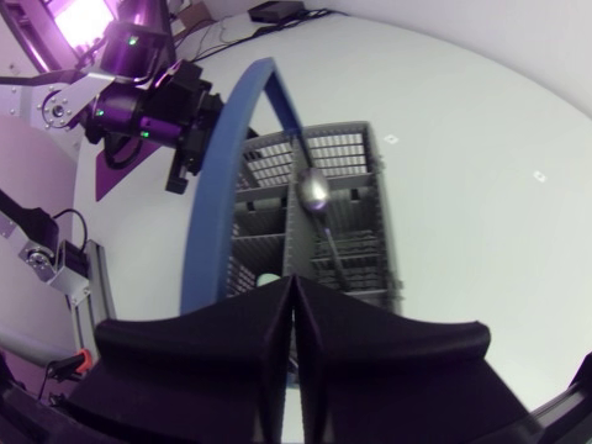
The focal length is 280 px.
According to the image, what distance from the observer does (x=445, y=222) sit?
0.296 meters

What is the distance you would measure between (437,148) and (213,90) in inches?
21.50

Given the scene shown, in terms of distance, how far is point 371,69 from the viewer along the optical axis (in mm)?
497

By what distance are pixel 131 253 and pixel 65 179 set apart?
244.0 centimetres

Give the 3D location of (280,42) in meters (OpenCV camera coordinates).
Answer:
(-0.046, -0.520, 0.694)

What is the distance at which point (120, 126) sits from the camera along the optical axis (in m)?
0.242

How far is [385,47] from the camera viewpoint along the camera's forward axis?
1.757 feet

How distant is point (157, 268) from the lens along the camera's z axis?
385 mm

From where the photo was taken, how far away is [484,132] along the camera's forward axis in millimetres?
342

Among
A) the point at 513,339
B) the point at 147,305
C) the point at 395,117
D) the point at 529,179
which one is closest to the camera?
the point at 513,339

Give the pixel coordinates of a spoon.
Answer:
[315, 191]

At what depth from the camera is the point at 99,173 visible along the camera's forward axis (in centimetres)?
61.3

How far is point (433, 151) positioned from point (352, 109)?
0.536 ft

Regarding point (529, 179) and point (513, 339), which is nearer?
point (513, 339)

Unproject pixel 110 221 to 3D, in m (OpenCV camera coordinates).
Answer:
(-0.380, 0.003, 0.485)

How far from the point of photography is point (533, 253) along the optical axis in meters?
0.238

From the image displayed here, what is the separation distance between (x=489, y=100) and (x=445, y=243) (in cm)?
30.1

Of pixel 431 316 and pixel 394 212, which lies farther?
pixel 394 212
